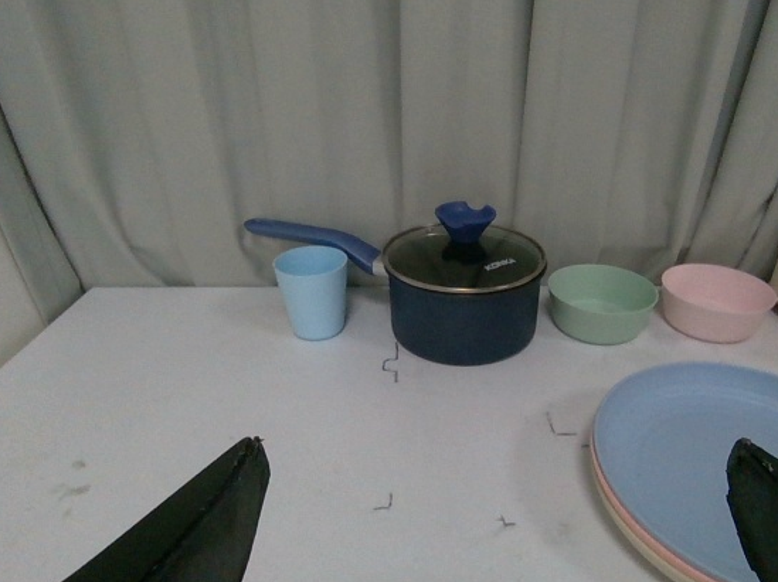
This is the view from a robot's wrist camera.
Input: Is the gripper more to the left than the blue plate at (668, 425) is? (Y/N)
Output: Y
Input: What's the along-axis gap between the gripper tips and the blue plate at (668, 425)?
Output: Still 29.1 cm.
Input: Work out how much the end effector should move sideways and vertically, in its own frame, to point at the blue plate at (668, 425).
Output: It's 19.0 cm right and 24.3 cm down in the gripper's frame.
